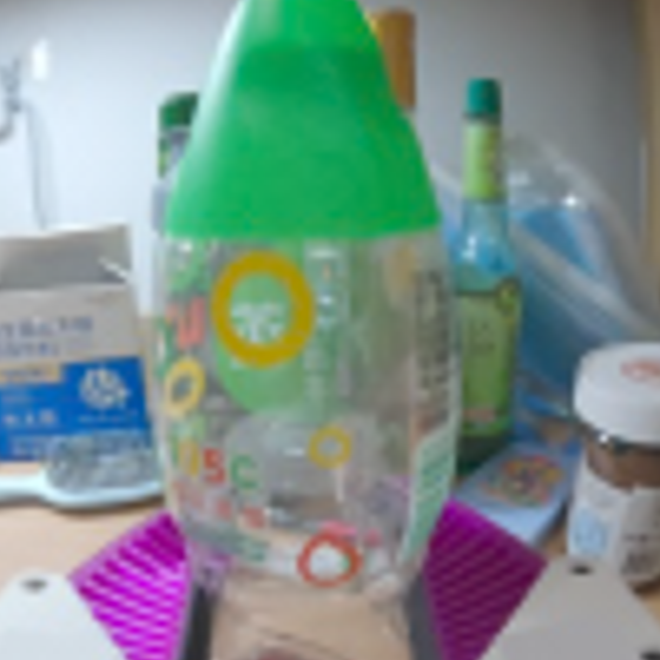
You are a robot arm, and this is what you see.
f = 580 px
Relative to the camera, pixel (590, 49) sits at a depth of 0.510 m.
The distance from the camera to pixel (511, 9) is 0.502 m.
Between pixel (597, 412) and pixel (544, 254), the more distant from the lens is pixel (544, 254).
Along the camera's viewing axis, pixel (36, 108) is 0.538 m out.
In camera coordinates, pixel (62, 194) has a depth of 0.568 m.
